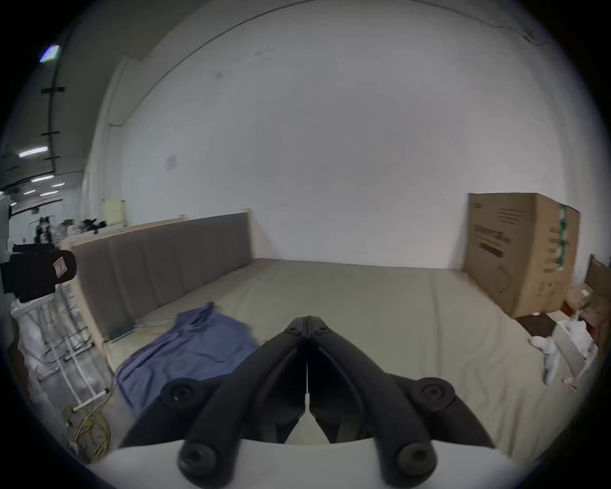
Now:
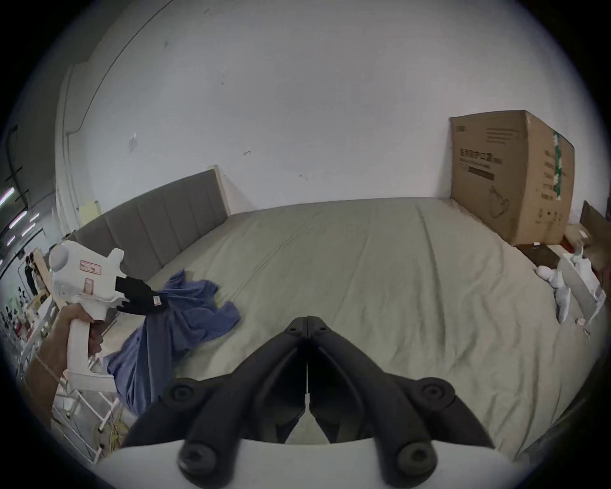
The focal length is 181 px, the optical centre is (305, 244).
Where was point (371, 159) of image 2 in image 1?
[394, 229]
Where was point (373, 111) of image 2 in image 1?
[402, 185]
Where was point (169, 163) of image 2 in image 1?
[204, 192]
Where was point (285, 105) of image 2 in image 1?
[325, 166]
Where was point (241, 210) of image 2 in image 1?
[266, 256]
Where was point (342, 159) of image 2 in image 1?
[368, 226]
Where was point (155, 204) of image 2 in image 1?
[191, 234]
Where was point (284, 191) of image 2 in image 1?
[310, 246]
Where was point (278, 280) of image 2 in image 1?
hidden
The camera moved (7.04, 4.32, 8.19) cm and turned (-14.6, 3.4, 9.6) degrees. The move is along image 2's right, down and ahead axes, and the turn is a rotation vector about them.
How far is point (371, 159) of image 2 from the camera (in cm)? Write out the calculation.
Same point in image 1: (394, 229)
Lens distortion: too large to triangulate
Depth ≈ 89.1 cm
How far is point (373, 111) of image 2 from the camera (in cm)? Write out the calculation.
Same point in image 1: (402, 185)
Lens distortion: too large to triangulate
Depth ≈ 75.5 cm
